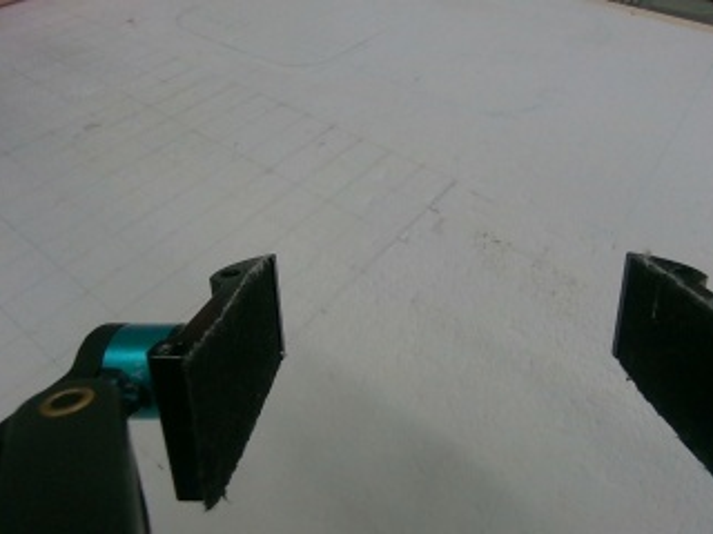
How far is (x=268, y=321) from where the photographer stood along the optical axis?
102 millimetres

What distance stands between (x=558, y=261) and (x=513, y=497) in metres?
0.097

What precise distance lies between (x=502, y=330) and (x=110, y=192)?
0.615 feet

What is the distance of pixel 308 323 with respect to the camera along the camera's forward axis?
179 mm

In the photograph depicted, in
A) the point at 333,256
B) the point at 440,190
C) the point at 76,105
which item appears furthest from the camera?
the point at 76,105

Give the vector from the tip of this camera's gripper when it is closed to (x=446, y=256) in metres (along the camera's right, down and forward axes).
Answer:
(0.019, -0.010, 0.085)

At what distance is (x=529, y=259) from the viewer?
0.635ft

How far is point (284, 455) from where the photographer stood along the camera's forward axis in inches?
5.79

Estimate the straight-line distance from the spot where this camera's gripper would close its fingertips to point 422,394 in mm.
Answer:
58

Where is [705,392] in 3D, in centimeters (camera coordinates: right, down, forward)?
(5.6, 2.0, 7.2)

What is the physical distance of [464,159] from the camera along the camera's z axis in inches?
9.46

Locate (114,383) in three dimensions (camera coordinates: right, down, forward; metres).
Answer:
(-0.033, 0.016, 0.069)

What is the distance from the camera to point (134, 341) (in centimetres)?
8.0

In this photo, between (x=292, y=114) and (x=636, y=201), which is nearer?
(x=636, y=201)

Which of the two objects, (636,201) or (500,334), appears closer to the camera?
(500,334)

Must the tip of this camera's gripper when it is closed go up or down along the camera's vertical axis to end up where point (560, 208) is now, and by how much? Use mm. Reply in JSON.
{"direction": "up", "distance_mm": 33}

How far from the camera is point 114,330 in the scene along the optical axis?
84mm

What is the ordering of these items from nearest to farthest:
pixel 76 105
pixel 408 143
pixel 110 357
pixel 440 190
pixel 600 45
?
pixel 110 357 < pixel 440 190 < pixel 408 143 < pixel 76 105 < pixel 600 45

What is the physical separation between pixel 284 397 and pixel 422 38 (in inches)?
10.87

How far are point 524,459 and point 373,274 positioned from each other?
0.087m

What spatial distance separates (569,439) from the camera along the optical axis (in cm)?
14.4

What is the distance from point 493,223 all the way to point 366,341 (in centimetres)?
8.1

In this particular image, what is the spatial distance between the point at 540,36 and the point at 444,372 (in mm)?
282

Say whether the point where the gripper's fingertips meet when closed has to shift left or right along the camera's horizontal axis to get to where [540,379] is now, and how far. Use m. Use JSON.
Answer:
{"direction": "right", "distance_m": 0.043}

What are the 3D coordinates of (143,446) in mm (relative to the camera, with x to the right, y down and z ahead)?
(-63, 54, 150)

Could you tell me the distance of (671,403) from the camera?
0.263 feet

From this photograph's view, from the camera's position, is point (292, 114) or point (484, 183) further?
point (292, 114)
